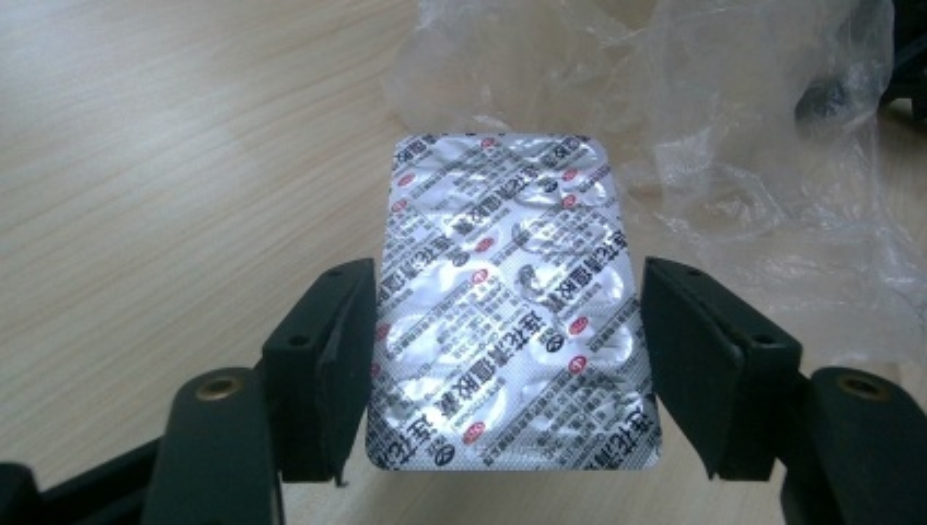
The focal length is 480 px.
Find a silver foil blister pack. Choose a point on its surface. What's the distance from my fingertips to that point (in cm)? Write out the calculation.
Where the fingertips would meet: at (504, 294), depth: about 11.4 cm
Silver foil blister pack: at (510, 372), depth: about 8.9 cm
Forward = object depth - fingertip depth = 8.9 - 11.4 = -2.5 cm
Right of the fingertips: about -0.1 cm
Down from the fingertips: about 1.3 cm
Straight-line distance = sqrt(forward^2 + right^2 + down^2) = sqrt((-2.5)^2 + (-0.1)^2 + 1.3^2) = 2.8 cm
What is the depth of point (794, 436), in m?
0.07
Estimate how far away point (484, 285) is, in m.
0.10
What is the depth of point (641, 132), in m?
0.18
